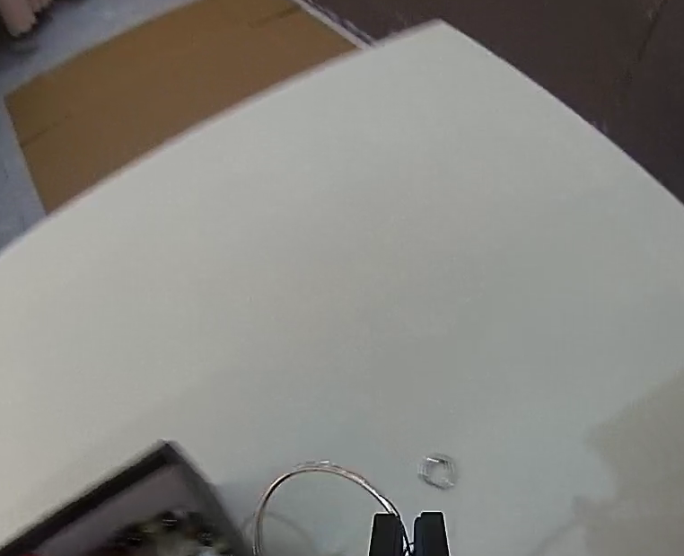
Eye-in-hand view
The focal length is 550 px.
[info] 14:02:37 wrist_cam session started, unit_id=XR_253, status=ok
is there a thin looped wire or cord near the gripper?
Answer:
yes, a thin loop curves up just left of the gripper.
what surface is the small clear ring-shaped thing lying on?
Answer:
it's lying on a pale, off-white tabletop.
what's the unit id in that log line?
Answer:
the unit id is XR_253.
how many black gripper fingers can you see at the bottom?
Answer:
two fingers
i need the depth for the white table at (355, 266)
Report lengths in m.
Answer:
About 0.251 m.
